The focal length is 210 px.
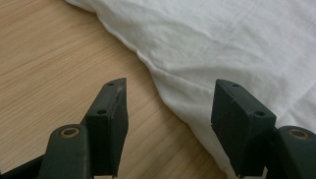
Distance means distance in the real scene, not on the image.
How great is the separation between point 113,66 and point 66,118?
0.053 metres

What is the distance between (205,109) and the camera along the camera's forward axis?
134 mm

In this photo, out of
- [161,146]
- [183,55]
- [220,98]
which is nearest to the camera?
[220,98]

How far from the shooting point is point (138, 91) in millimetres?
158

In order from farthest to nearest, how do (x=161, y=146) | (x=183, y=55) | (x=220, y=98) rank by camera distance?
(x=183, y=55) > (x=161, y=146) > (x=220, y=98)

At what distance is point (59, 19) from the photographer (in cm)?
18.7

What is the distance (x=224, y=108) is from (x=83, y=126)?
0.058 metres

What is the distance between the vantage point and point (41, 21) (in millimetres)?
184

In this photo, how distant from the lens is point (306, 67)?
0.566 feet

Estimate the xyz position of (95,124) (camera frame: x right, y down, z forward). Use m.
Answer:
(-0.022, 0.012, 0.073)

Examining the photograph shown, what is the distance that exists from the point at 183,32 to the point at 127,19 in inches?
1.82

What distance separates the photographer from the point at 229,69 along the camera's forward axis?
160 mm

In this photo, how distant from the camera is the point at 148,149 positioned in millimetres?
137

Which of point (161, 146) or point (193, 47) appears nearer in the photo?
point (161, 146)

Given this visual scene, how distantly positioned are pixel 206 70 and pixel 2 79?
5.90 inches

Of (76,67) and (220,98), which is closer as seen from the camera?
(220,98)

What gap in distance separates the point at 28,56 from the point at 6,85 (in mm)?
29

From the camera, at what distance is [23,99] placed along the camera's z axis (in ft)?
0.473

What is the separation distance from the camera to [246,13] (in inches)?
7.85

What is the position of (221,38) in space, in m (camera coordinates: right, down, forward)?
(0.052, -0.042, 0.178)

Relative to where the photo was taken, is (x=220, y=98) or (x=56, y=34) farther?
(x=56, y=34)

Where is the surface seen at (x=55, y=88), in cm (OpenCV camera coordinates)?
(-7.4, -0.1, 15.2)

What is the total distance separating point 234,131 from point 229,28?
0.126 m
